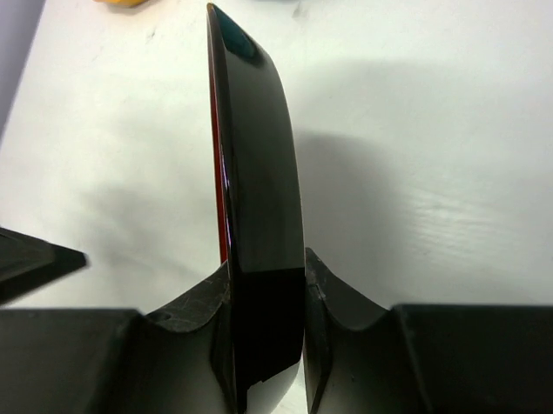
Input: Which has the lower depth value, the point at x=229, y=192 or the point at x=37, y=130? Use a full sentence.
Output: The point at x=229, y=192 and the point at x=37, y=130 differ in depth, and the closer of them is the point at x=229, y=192.
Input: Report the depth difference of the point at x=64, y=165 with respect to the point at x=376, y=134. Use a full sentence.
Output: The difference in camera distance, the point at x=64, y=165 minus the point at x=376, y=134, is 0.187 m.
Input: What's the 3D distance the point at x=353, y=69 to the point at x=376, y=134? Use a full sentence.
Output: distance from the point at x=353, y=69 to the point at x=376, y=134 is roughly 0.060 m
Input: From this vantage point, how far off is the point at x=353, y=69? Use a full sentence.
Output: The camera depth at the point at x=353, y=69 is 0.273 m.
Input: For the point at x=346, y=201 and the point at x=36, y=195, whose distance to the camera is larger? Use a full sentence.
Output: For the point at x=346, y=201 versus the point at x=36, y=195, the deeper object is the point at x=36, y=195.
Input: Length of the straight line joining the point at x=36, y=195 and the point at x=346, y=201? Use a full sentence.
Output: A straight line from the point at x=36, y=195 to the point at x=346, y=201 would be 0.435 m long.
